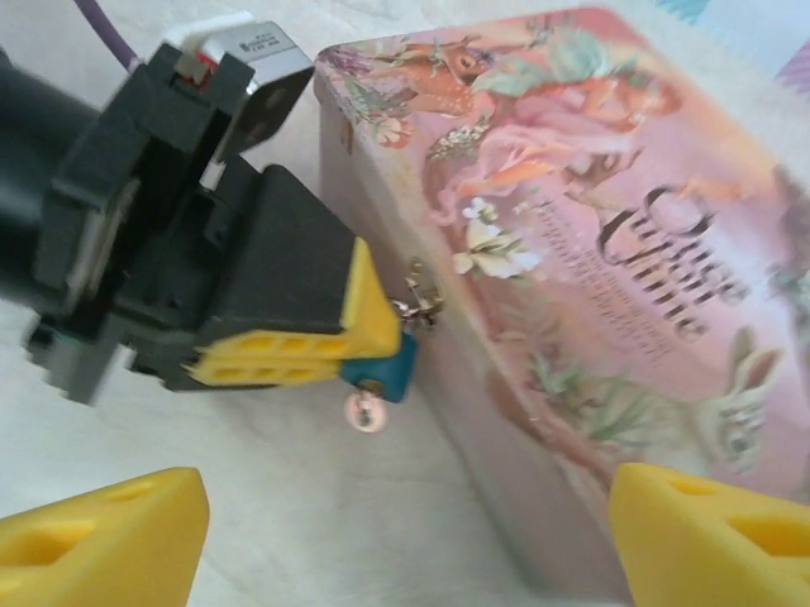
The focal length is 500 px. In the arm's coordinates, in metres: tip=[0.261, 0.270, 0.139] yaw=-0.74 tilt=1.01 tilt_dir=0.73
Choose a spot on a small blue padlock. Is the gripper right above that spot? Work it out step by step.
Small blue padlock: at (381, 369)
Where the gripper would land: (357, 552)
Offset right in the image ≈ 0.002 m
Offset up in the image ≈ 0.052 m
Image right, in the arm's axes = (cos(yaw), sin(yaw)) = (cos(-0.74), sin(-0.74)) = (0.738, -0.674)
Image up, in the arm's axes = (-sin(yaw), cos(yaw)) = (0.674, 0.738)
Move = offset right × image right + offset up × image up = 0.002 × (0.738, -0.674) + 0.052 × (0.674, 0.738) = (0.037, 0.037) m
New position = tip + move = (0.261, 0.270) + (0.037, 0.037) = (0.298, 0.307) m
Distance to move = √(0.037² + 0.037²) = 0.052 m
Lined up (within 0.02 m)? 0.052 ≥ 0.02, so no
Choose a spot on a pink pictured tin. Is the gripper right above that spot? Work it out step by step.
Pink pictured tin: at (596, 239)
Where the gripper would land: (357, 552)
Offset right in the image ≈ 0.086 m
Offset up in the image ≈ 0.107 m
Image right, in the arm's axes = (cos(yaw), sin(yaw)) = (cos(-0.74), sin(-0.74)) = (0.738, -0.674)
Image up, in the arm's axes = (-sin(yaw), cos(yaw)) = (0.674, 0.738)
Move = offset right × image right + offset up × image up = 0.086 × (0.738, -0.674) + 0.107 × (0.674, 0.738) = (0.136, 0.021) m
New position = tip + move = (0.261, 0.270) + (0.136, 0.021) = (0.397, 0.291) m
Distance to move = √(0.136² + 0.021²) = 0.138 m
Lined up (within 0.02 m)? 0.138 ≥ 0.02, so no
